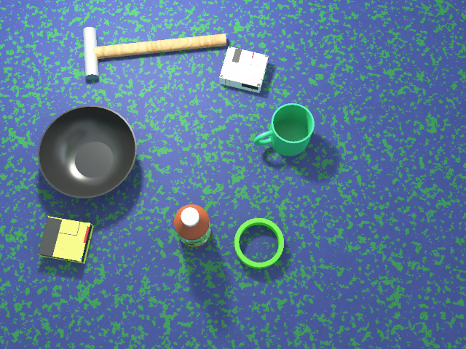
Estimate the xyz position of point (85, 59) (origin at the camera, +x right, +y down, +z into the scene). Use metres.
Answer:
(-0.304, -0.238, 1.153)

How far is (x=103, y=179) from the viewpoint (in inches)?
43.18

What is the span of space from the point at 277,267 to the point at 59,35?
670mm

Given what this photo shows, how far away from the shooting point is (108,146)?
1118 mm

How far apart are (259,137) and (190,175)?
0.160 m

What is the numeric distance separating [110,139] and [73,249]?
232 millimetres

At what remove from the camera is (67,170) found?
109.8cm

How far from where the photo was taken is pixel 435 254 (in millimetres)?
1064

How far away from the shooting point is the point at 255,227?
1.077 metres

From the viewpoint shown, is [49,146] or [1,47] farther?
[1,47]

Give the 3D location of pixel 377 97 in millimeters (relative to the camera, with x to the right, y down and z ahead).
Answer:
(299, -161, 1158)

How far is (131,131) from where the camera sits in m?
1.071

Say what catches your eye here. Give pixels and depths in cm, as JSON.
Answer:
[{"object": "hammer", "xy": [140, 48], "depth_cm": 115.9}]

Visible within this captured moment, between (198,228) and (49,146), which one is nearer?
(198,228)

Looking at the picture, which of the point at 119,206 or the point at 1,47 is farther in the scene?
the point at 1,47

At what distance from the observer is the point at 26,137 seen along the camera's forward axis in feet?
3.696

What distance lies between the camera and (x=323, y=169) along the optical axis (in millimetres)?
1112

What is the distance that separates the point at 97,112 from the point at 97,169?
0.371ft
